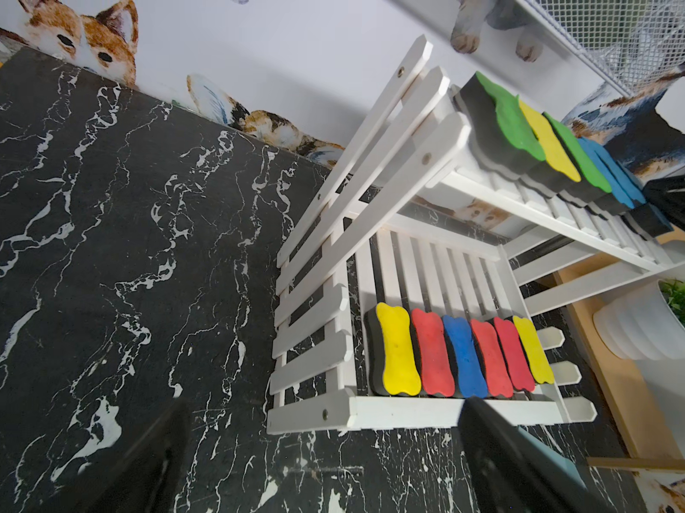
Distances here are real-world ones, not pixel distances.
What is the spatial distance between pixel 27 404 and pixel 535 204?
409mm

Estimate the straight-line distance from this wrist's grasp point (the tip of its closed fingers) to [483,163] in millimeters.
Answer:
148

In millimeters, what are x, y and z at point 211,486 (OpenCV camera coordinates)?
(-121, 198, 260)

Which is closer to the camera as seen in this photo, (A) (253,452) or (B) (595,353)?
(A) (253,452)

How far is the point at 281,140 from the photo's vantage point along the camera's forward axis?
52.8 cm

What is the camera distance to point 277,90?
1.493 ft

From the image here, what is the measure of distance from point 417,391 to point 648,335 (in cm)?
56.7

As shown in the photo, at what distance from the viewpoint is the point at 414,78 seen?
0.625 feet

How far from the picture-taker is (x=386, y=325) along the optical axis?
239mm

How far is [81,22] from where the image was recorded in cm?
36.1

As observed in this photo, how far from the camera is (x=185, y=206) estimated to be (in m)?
0.368

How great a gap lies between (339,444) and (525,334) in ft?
0.788

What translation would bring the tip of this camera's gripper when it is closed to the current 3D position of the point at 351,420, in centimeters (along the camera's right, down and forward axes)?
(1.1, 4.7, 8.6)

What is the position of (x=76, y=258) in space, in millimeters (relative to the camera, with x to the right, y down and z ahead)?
(-277, 2, 283)

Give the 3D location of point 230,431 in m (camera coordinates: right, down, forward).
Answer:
(-0.114, 0.164, 0.286)

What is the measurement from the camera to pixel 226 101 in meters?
0.463

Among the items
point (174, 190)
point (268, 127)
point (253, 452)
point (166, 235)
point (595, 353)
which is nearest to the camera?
point (253, 452)

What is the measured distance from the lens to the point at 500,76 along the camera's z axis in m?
0.458

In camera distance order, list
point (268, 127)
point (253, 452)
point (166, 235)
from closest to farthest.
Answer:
1. point (253, 452)
2. point (166, 235)
3. point (268, 127)

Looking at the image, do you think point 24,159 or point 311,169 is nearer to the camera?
point 24,159

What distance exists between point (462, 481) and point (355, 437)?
167mm

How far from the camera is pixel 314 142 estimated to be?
1.761 feet

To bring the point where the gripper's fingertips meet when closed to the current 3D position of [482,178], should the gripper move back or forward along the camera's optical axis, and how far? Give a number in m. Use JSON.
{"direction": "forward", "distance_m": 0.072}

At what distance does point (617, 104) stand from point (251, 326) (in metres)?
0.679

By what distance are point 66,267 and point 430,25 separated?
0.519m

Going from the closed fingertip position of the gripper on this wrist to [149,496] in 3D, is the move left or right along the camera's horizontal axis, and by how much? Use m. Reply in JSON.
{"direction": "left", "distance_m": 0.048}

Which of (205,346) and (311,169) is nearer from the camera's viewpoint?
(205,346)
